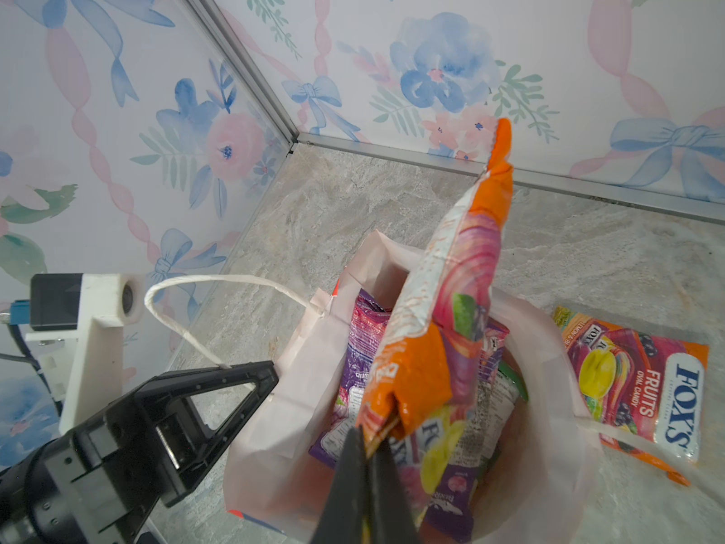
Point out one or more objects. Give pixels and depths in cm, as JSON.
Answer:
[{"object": "red-yellow packet", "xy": [635, 381], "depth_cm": 32.3}]

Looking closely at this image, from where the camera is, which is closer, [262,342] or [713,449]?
[713,449]

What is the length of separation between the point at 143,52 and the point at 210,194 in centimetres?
23.6

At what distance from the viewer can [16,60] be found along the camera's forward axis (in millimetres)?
377

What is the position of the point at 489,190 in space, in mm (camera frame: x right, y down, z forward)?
(49, -30, 117)

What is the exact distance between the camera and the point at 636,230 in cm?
40.2

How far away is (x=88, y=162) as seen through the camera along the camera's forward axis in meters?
0.46

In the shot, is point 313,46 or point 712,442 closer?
point 712,442

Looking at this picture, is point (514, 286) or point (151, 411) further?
point (514, 286)

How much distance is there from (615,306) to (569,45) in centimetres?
29.1

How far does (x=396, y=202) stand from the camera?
0.55 meters

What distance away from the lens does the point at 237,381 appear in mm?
205

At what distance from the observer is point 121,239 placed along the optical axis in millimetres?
526

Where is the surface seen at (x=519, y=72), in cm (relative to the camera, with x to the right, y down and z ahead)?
(19.7, -23.5, 38.1)

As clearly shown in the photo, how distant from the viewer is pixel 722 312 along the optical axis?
34.3cm

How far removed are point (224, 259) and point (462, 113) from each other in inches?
22.58

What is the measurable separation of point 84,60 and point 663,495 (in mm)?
860

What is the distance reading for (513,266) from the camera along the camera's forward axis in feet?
1.44
